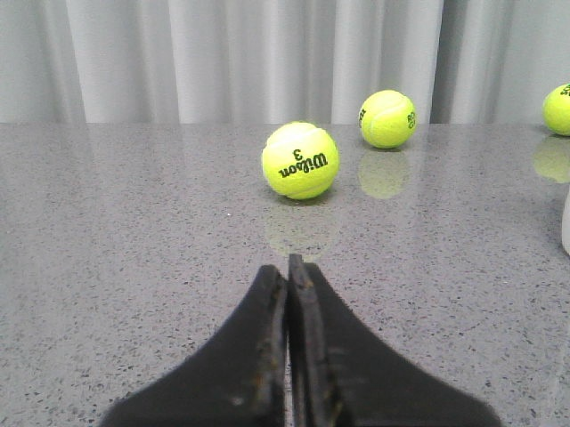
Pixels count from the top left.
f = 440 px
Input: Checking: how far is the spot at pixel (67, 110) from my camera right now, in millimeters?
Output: 666 mm
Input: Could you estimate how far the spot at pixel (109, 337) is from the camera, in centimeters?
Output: 22.9 cm
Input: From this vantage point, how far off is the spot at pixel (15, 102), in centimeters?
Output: 65.2 cm
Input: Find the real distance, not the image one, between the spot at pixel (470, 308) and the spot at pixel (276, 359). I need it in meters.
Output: 0.203 m
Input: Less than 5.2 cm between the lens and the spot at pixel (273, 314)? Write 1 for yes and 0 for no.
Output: 0
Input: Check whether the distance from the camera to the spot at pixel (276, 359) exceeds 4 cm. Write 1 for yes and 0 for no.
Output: 1
